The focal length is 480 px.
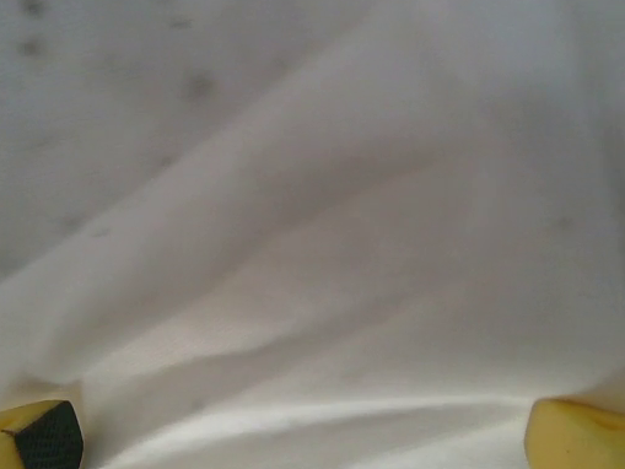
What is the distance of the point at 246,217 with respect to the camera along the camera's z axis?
0.264ft

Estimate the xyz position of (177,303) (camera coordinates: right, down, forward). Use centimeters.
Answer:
(-2.5, 1.3, 8.9)

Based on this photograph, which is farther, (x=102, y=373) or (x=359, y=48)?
(x=102, y=373)

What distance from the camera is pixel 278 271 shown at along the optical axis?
0.09m

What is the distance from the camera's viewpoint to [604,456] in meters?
0.07

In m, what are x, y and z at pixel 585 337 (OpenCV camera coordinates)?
(0.050, 0.019, 0.088)

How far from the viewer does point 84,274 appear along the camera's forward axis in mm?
87

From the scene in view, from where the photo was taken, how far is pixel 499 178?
0.08m

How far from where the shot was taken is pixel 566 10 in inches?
2.58

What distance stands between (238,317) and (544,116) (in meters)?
0.06

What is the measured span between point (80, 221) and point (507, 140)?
0.233ft

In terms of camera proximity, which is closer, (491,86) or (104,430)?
(491,86)

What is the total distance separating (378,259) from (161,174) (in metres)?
0.04

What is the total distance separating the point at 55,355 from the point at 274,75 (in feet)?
0.23

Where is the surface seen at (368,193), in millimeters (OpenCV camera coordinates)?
(9, -7, 78)

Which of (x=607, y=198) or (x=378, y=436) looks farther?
(x=378, y=436)

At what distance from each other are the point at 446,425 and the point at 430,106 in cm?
6.5

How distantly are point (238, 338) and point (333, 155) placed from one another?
40mm

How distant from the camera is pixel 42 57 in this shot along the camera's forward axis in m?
0.07

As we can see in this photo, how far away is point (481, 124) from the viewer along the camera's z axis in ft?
0.24

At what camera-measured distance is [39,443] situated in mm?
80
